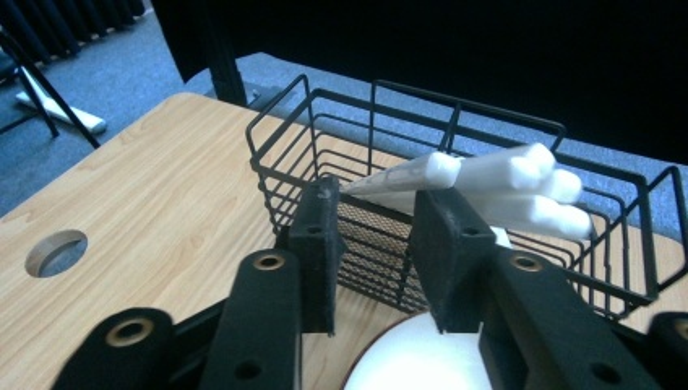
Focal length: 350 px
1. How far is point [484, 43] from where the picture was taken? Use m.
Approx. 0.982 meters
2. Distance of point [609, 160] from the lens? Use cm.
Approx. 126.7 centimeters
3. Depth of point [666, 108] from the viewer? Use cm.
Approx. 90.2 centimeters
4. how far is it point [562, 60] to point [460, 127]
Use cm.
Approx. 93.2 centimeters
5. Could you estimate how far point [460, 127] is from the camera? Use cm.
Approx. 20.7 centimeters
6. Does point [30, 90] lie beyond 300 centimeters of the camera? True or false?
False
